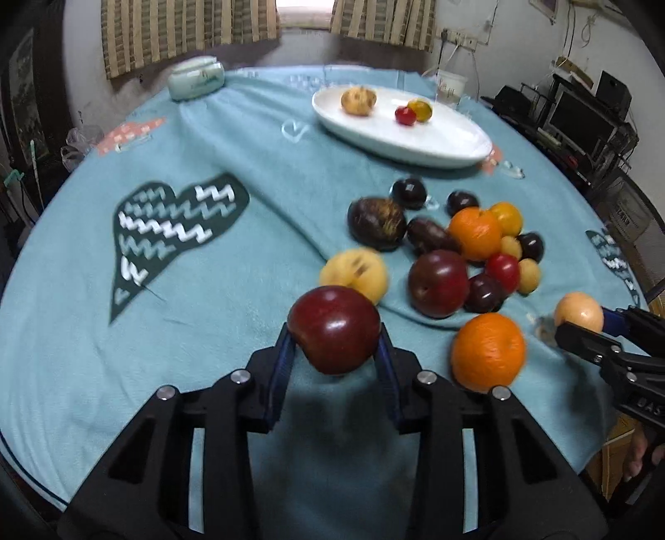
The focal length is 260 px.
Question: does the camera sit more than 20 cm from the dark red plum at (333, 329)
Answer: No.

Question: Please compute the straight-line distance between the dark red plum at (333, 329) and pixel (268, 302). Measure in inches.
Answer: Around 2.6 in.

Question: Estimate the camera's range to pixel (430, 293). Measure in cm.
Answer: Around 13.3 cm.

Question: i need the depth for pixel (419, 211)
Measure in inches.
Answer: Around 8.5 in.

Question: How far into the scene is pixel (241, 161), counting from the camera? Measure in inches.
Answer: Around 9.4 in.

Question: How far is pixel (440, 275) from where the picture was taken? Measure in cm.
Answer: Around 13.2 cm.

